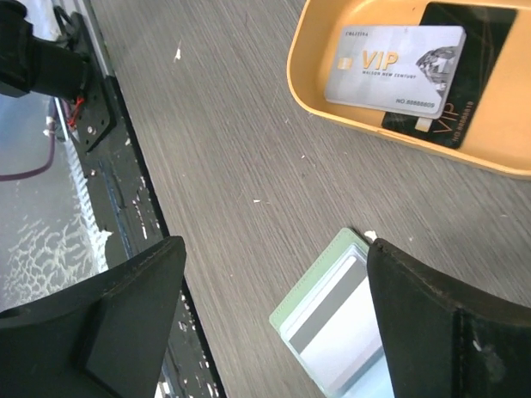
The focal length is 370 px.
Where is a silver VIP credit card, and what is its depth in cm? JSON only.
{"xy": [395, 60], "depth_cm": 24.3}
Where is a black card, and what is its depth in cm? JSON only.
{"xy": [486, 21], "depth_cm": 22.0}
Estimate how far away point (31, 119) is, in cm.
58.9
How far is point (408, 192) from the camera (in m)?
0.246
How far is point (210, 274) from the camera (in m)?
0.348
